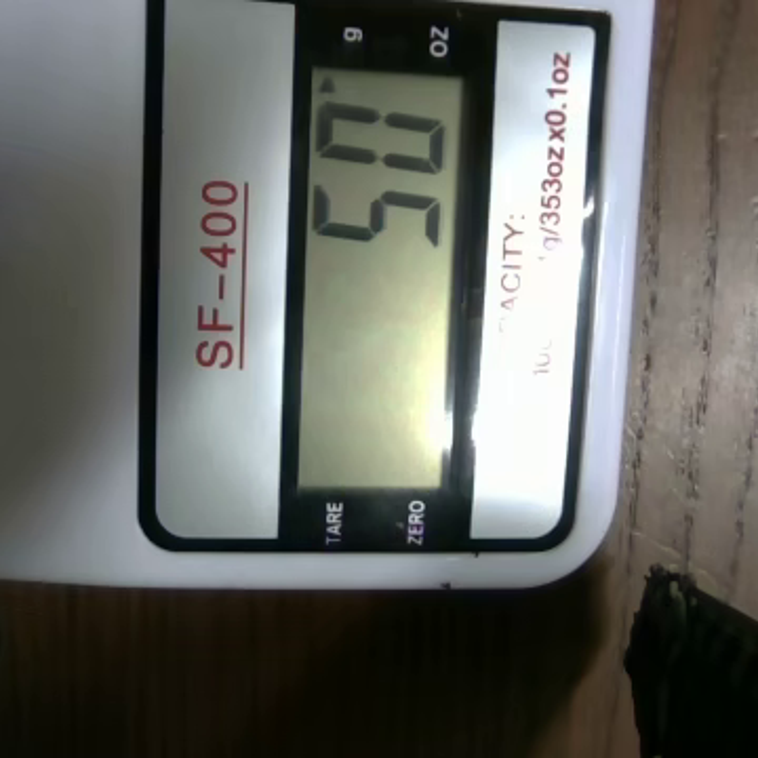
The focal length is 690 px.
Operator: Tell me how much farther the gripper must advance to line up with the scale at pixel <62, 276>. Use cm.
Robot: 1.2 centimeters
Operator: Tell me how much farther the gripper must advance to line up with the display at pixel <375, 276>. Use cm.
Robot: 1.3 centimeters
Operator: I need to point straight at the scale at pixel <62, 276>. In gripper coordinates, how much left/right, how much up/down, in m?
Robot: 0.031 meters left / 0.046 meters up
